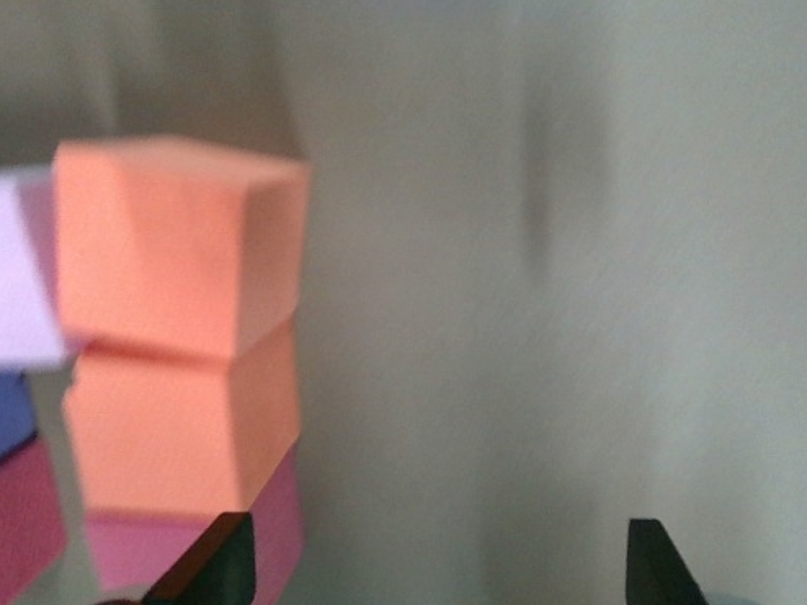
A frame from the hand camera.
Is the purple block at (7, 327)'s pixel x-coordinate less than half the image width? -> yes
If the camera were rotated 180 degrees about its viewing axis, would the purple block at (7, 327) appear to the right of the gripper? -> yes
Which of the hot-pink block at (10, 537) or the purple block at (7, 327) would a wiper moving downward from the image's top border reach sooner? -> the purple block
